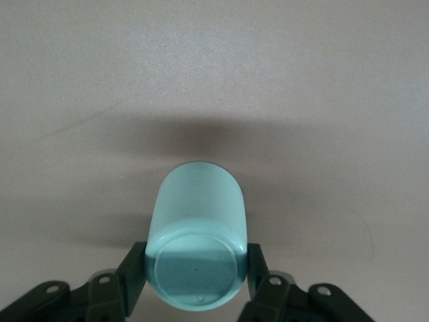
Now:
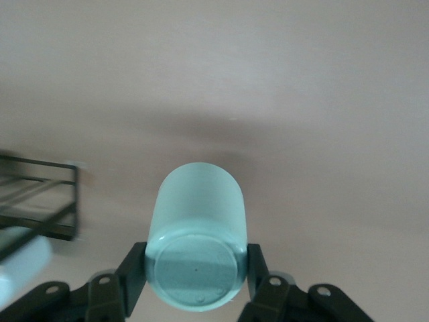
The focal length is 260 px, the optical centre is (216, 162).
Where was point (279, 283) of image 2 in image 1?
on the gripper
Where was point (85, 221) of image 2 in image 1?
out of view
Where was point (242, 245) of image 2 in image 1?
moved
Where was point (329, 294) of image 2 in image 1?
on the gripper
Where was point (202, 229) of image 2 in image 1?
moved
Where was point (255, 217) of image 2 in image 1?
[58, 257]
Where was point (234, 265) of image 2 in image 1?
moved
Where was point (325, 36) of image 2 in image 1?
out of view
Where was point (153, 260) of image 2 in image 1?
moved
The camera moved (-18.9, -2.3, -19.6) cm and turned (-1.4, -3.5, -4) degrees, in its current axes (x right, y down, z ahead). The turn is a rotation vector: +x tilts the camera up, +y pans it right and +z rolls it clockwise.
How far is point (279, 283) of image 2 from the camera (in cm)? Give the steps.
Same point in image 1: it moves with the camera, so can't triangulate
Depth by eye ~ 11.2 cm
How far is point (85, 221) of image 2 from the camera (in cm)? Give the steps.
Same point in image 1: out of view, so can't triangulate
Depth by eye ~ 43.6 cm
